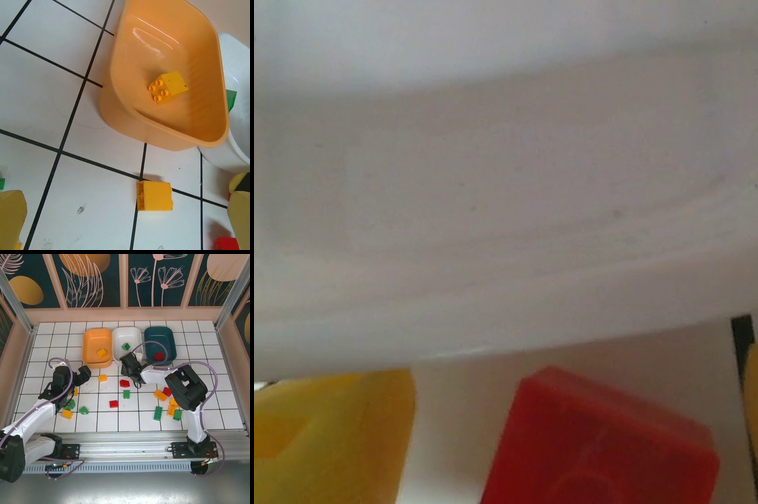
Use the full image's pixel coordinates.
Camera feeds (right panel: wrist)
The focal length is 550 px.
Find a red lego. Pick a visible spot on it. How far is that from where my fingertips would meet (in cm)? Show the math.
Where the fingertips would meet: pixel (576, 378), depth ≈ 9.3 cm
Red lego: pixel (600, 447), depth ≈ 8.3 cm
Ahead = object depth - fingertip depth = 8.3 - 9.3 = -1.0 cm
Right of the fingertips ≈ 0.3 cm
Down from the fingertips ≈ 0.7 cm
Total distance = √(ahead² + right² + down²) = √((-1.0)² + 0.3² + 0.7²) = 1.3 cm
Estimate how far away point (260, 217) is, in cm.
12.6
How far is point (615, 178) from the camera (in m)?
0.11
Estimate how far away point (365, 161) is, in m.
0.12
